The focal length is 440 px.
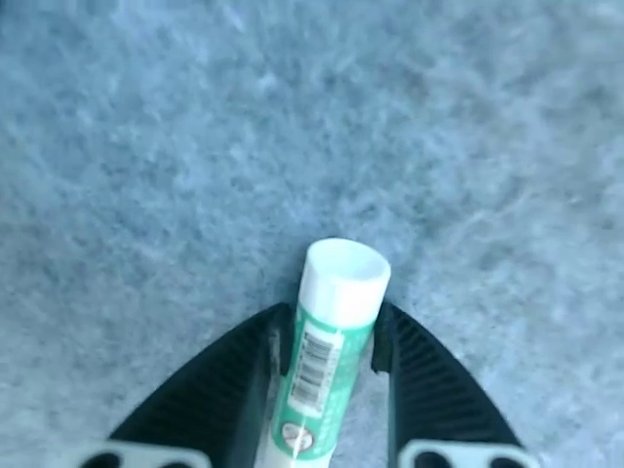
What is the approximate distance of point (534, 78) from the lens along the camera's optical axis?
0.287 feet

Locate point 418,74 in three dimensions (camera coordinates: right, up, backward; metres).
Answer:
(0.019, 0.032, -0.088)

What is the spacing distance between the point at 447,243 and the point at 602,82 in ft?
0.15

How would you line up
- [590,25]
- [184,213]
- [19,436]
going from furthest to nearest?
[19,436] → [184,213] → [590,25]

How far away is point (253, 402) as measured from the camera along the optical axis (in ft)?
0.31

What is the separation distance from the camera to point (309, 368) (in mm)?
108

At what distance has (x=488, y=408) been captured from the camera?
86 millimetres

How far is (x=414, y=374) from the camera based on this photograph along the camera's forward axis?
0.10 metres

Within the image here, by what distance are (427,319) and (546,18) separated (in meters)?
0.07

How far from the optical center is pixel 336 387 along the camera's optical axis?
11.1 centimetres

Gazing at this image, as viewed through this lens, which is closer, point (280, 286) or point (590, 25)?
point (590, 25)

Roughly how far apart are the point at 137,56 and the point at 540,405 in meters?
0.14

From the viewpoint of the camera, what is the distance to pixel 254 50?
0.09 metres

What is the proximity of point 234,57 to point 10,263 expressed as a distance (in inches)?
3.16

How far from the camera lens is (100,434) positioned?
0.14 meters

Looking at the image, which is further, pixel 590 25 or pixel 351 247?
pixel 351 247

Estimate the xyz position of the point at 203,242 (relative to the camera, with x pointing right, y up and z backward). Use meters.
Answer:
(-0.030, -0.002, -0.109)

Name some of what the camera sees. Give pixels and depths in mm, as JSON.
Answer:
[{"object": "glue stick", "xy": [331, 369], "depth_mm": 107}]
